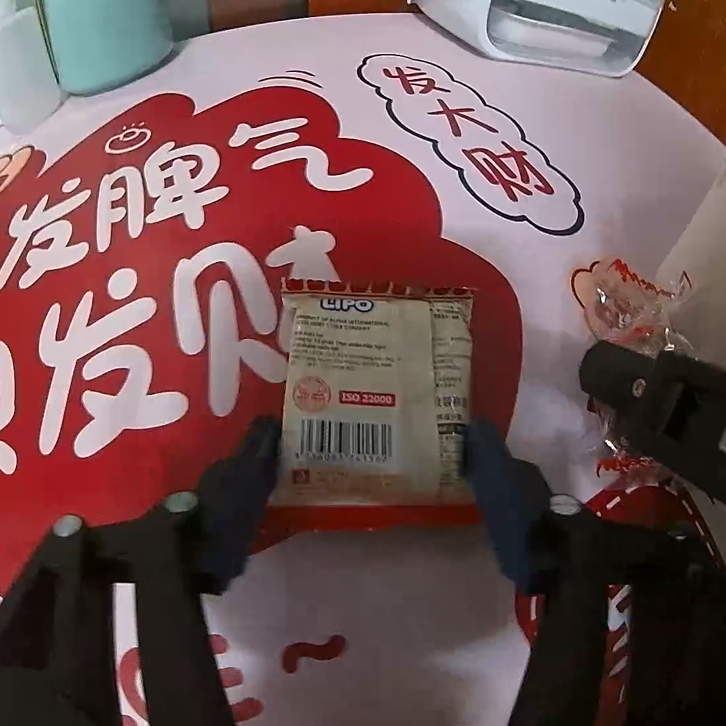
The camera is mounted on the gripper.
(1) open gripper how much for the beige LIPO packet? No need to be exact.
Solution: 0.06 m.
